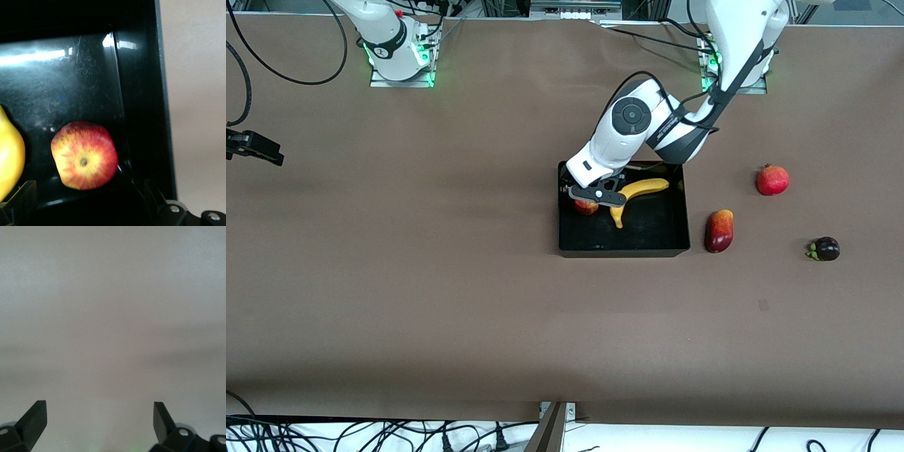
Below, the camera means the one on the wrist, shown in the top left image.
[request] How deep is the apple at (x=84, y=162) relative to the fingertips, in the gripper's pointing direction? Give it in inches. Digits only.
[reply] 0.5
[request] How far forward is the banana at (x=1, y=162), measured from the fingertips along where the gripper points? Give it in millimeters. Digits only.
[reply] 23
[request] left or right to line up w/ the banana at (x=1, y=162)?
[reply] left
